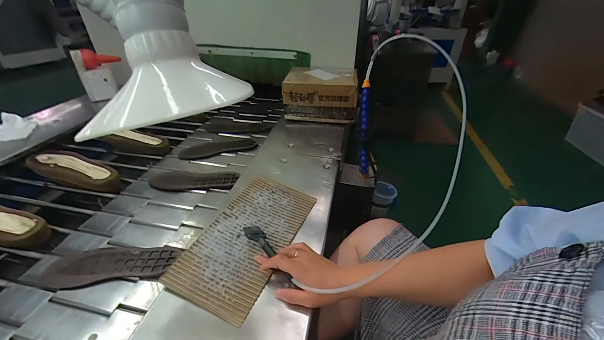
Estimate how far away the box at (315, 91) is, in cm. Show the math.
Opposite edges: (281, 94), (358, 94)
True size ≈ 28.3 cm
Size in pixels = 358 - 281 = 77 px
Focal length ≈ 270 px
Distance = focal length × true size / size in pixels = 270 × 28.3 / 77 = 99.2 cm
